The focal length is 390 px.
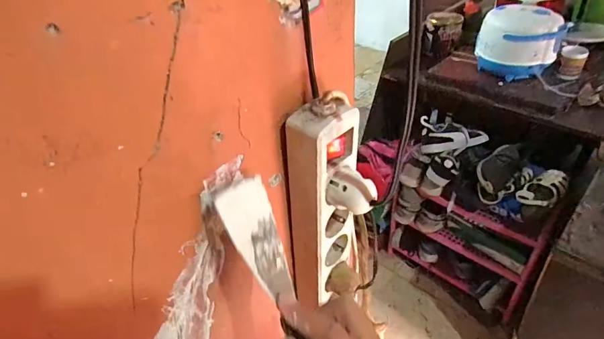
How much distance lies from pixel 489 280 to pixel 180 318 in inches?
57.85

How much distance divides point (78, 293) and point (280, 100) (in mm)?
192

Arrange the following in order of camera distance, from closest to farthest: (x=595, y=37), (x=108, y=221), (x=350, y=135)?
(x=108, y=221) < (x=350, y=135) < (x=595, y=37)

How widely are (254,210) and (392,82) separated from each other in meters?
1.555

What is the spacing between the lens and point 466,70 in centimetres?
168.7

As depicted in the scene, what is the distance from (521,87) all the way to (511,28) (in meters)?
0.222

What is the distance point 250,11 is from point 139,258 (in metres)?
0.182

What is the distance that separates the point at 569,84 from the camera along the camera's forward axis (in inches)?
59.28

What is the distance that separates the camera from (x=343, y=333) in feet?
0.923

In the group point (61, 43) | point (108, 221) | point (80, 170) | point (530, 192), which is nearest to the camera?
point (61, 43)

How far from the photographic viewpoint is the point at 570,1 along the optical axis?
2213 millimetres

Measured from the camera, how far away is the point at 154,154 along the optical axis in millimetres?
241

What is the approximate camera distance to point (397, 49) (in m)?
1.687

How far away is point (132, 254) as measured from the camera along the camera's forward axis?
0.259 m

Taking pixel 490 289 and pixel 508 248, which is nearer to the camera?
pixel 508 248

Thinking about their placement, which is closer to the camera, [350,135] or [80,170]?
[80,170]

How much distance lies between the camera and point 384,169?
1.633 m

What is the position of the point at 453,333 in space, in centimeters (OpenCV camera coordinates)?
(59.0, 64.2, 151.8)

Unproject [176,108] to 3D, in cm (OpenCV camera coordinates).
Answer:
(-7.8, -3.8, 24.1)

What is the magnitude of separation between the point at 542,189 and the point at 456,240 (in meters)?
0.395

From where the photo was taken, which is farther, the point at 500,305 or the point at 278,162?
the point at 500,305

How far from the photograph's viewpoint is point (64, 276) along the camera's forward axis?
0.230 meters

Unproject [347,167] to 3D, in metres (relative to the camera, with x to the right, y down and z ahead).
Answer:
(0.040, -0.001, 0.336)
